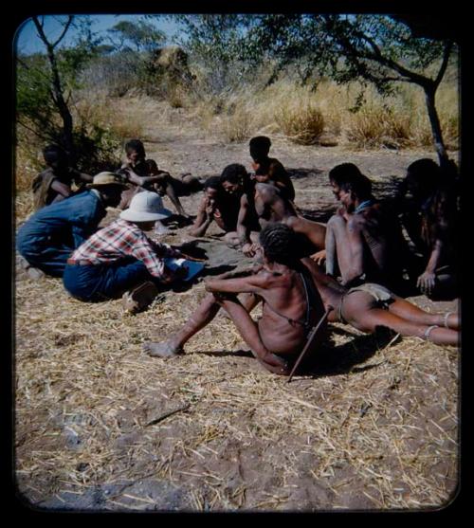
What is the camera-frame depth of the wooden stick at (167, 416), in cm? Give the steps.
Edges: (145, 425), (190, 406)
True span across the view ≈ 33.5 cm
Apparent span = √((190 − 145)² + (425 − 406)²) = 49 px
Focal length ≈ 520 px
Depth = focal length × true span ÷ apparent span = 520 × 33.5 ÷ 49 = 355.5 cm
